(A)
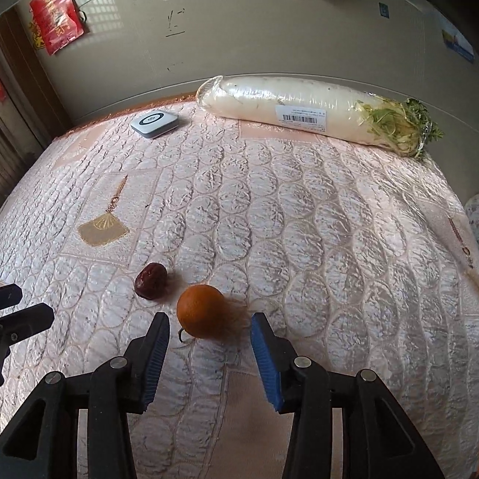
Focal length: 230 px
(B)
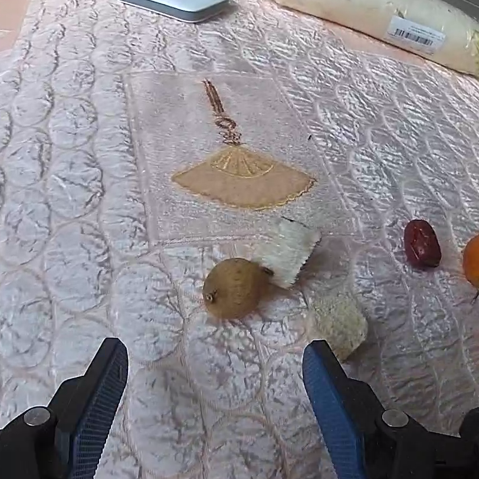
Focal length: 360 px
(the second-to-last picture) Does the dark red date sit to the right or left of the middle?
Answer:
Left
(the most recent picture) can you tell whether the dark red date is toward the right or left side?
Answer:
Right
